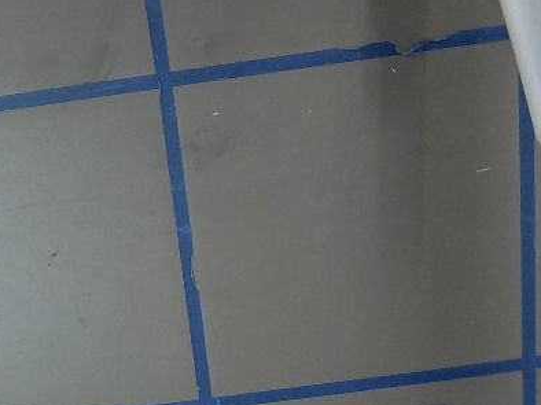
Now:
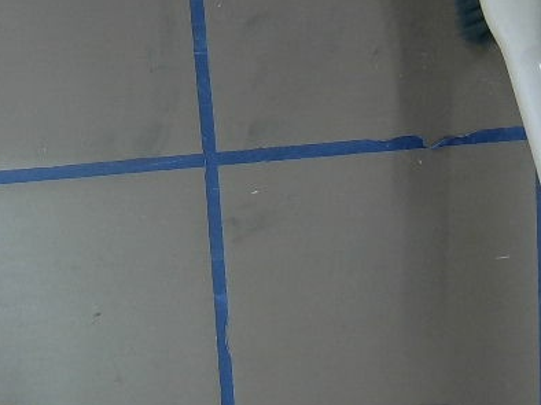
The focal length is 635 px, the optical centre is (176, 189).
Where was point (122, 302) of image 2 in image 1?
[79, 241]
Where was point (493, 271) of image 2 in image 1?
[473, 184]
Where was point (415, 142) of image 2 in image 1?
[387, 48]
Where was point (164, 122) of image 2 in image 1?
[110, 41]
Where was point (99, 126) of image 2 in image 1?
[38, 50]
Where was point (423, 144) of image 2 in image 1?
[396, 51]
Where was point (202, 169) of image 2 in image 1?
[156, 92]
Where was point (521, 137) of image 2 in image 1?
[502, 37]
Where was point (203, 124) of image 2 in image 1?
[154, 40]
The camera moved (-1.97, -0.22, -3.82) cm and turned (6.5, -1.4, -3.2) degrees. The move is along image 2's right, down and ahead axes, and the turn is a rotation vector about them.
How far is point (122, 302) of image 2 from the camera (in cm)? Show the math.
Same point in image 1: (79, 241)
Lens distortion: small
Without the rotation = (79, 241) rotated by (-6.5, 1.4, 3.2) degrees = (89, 309)
Disparity in x = 89 − 122 = -33 px
Pixels from centre = 89 − 176 = -87 px
Depth = (focal length × move right − pixels from centre × move ahead) ÷ disparity = (635 × (-1.97) − (-87) × (-3.82)) ÷ (-33) = (-1250.95 − 332.34) ÷ (-33) = -1583.29 ÷ (-33) = 48.0 cm
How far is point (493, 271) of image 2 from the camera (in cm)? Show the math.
Same point in image 1: (473, 184)
Lens distortion: small
Without the rotation = (473, 184) rotated by (-6.5, 1.4, 3.2) degrees = (492, 274)
Disparity in y = 274 − 271 = 3 px, too small to triangulate
Estimated depth ≈ 46.7 cm
